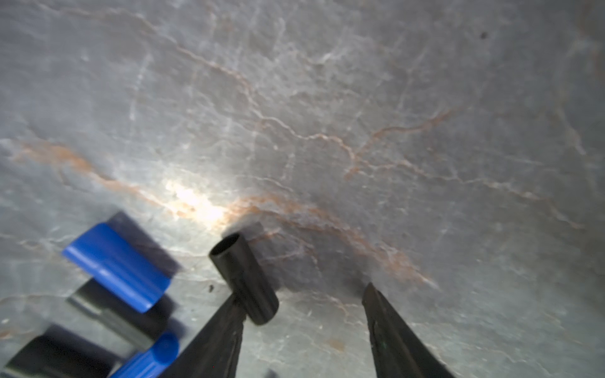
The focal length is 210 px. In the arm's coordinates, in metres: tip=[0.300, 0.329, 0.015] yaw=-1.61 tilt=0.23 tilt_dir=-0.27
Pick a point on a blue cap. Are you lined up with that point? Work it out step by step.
Blue cap: pixel (99, 251)
Going straight down, the gripper lands at: (303, 297)
Offset right in the picture ≈ -0.073 m
Offset up in the picture ≈ 0.031 m
Picture right, in the arm's axes = (cos(yaw), sin(yaw)) = (cos(-1.61), sin(-1.61)) = (-0.039, -0.999)
Picture up, in the arm's axes = (-sin(yaw), cos(yaw)) = (0.999, -0.039)
Move = offset right · picture right + offset up · picture up = -0.073 · (-0.039, -0.999) + 0.031 · (0.999, -0.039) = (0.034, 0.072) m
New position = tip + move = (0.300, 0.329) + (0.034, 0.072) = (0.334, 0.401) m
Length of the move = √(0.034² + 0.072²) = 0.080 m
Lined up (within 0.02 m)? 0.080 ≥ 0.02, so no
